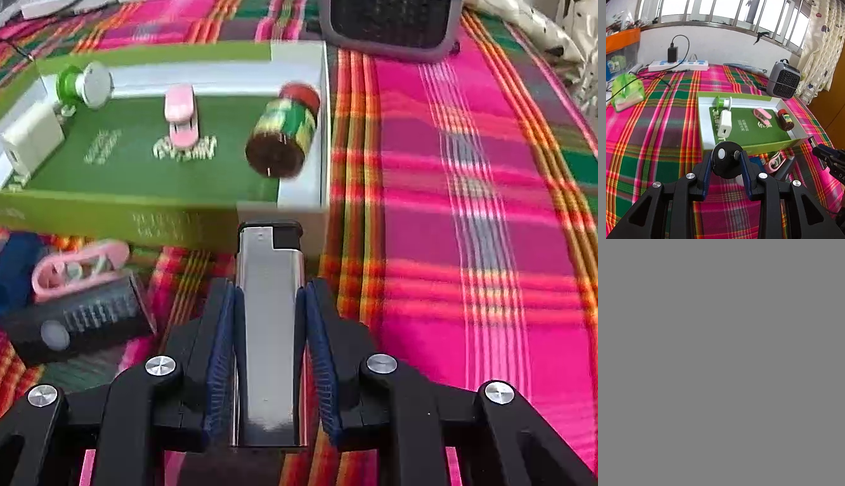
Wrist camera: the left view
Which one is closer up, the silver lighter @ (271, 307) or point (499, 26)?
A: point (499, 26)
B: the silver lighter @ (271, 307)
B
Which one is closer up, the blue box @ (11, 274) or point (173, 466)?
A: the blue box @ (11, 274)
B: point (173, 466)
B
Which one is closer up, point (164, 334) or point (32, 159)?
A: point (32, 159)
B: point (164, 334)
B
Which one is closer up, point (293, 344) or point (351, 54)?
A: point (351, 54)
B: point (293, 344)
B
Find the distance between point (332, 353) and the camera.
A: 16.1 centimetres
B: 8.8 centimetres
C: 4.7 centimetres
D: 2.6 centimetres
B
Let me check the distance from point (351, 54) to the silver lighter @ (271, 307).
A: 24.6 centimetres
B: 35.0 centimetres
A
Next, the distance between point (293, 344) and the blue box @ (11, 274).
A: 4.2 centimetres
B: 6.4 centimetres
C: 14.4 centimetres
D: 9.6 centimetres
C
